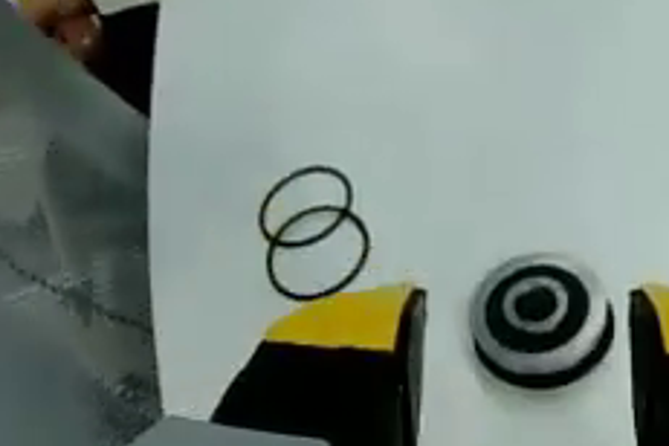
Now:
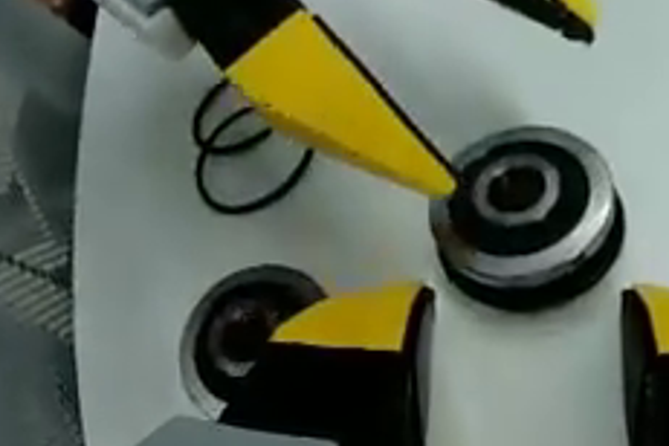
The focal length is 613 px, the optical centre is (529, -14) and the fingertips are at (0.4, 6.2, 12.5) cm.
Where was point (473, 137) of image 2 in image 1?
[499, 243]
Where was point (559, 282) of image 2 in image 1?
[566, 371]
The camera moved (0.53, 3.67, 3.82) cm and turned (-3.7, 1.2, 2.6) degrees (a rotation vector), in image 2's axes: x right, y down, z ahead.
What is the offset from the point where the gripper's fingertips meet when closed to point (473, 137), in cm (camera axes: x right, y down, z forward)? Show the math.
Same point in image 1: (499, 243)
Lens distortion: too large to triangulate
Depth ≈ 16.8 cm
Right of the camera = (x − centre x) × depth ÷ focal length = (473 − 529) × 16.8 ÷ 613 = -1.5 cm
Down from the camera = (y − centre y) × depth ÷ focal length = (137 − (-14)) × 16.8 ÷ 613 = 4.1 cm
From the fingertips = (right, down, depth) − fingertips = (-1.5, 4.1, 16.8) − (0.4, 6.2, 12.5) = (-1.9, -2.1, 4.3) cm
If I closed now, would that point be between the fingertips? no
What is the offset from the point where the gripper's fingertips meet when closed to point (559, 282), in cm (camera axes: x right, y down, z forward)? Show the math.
Same point in image 1: (566, 371)
Lens distortion: too large to triangulate
Depth ≈ 11.4 cm
Right of the camera ≈ 0.6 cm
Down from the camera ≈ 6.0 cm
From the fingertips = (right, down, depth) − fingertips = (0.6, 6.0, 11.4) − (0.4, 6.2, 12.5) = (0.2, -0.2, -1.1) cm
If I closed now, would that point be between the fingertips? yes
